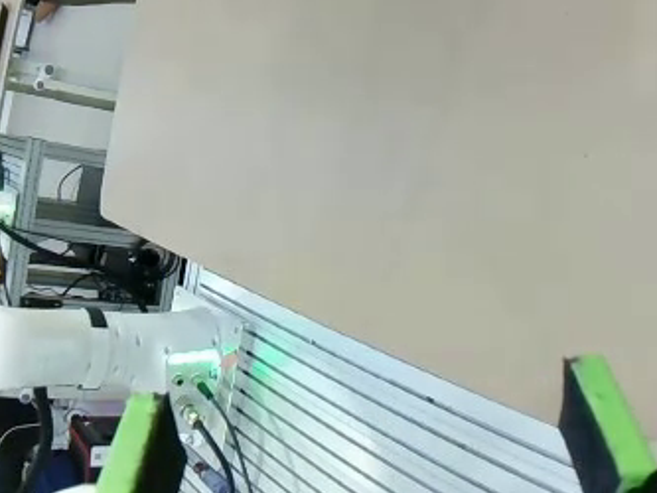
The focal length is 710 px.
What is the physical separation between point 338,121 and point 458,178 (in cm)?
16.8

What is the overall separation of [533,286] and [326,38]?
1.138 ft

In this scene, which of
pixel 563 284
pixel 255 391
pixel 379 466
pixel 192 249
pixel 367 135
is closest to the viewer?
pixel 563 284

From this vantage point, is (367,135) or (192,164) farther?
(192,164)

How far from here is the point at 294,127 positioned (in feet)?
2.330

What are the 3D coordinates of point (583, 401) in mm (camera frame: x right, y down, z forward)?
(46, 29, 122)

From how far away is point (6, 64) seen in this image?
2065mm

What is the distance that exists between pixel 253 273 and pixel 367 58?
263 mm

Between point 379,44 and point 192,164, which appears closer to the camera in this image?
point 379,44

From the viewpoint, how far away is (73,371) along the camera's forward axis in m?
0.930

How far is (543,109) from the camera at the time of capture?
46.6 cm

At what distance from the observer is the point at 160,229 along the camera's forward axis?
955 mm

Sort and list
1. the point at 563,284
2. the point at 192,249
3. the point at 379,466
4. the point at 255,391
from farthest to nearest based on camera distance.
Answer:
the point at 255,391 → the point at 192,249 → the point at 379,466 → the point at 563,284

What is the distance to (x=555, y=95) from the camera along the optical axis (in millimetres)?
459

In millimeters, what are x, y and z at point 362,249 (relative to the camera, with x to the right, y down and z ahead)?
(29, 3, 614)

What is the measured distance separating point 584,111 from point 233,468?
778mm

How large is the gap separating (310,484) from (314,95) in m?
0.496

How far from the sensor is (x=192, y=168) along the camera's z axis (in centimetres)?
89.4

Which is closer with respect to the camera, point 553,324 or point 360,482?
point 553,324

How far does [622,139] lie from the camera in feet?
1.362

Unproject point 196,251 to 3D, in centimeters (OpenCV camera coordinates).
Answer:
(-16.3, 0.7, 86.7)

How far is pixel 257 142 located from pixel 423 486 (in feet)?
1.353

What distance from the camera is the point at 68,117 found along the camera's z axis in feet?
12.814
